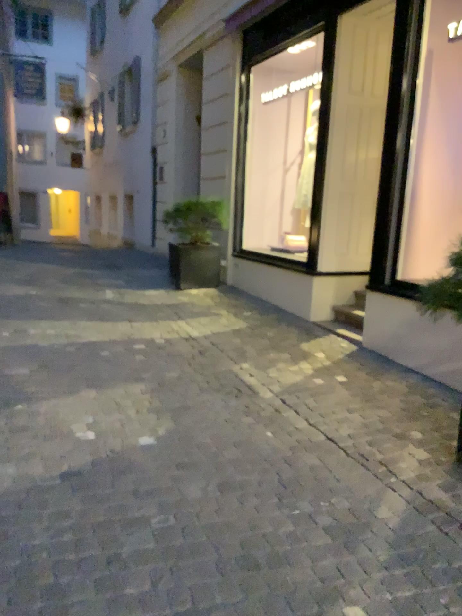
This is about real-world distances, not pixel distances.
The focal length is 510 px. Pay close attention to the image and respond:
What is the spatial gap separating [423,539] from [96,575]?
140 cm

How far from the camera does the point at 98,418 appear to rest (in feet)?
9.69

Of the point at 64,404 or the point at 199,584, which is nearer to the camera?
the point at 199,584

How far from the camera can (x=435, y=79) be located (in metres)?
4.47

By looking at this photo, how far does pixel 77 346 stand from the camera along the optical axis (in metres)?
4.23

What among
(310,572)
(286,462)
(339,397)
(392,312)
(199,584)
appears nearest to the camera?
(199,584)

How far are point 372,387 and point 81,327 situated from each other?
106 inches

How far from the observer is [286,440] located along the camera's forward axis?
3.01m

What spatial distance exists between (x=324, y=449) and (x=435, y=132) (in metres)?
3.02

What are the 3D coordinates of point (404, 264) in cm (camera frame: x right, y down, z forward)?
(161, -34, 477)

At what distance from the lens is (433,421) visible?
3.37 metres

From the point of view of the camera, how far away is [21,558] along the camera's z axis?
5.95 ft

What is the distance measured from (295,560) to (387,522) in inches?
22.7

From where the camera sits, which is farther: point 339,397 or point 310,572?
point 339,397

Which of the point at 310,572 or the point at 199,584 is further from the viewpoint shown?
the point at 310,572

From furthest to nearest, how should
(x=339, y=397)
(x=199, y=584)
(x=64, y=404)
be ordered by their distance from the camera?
(x=339, y=397) → (x=64, y=404) → (x=199, y=584)

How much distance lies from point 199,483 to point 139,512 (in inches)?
14.6

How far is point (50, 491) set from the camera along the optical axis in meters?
2.22

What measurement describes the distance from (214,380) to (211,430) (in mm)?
863

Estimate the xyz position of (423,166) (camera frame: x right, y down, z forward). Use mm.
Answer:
(1727, -1207, 4594)

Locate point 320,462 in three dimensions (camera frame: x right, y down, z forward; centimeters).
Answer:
(49, 88, 281)

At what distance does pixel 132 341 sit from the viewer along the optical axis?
454 cm

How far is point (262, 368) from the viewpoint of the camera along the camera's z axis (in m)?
4.21
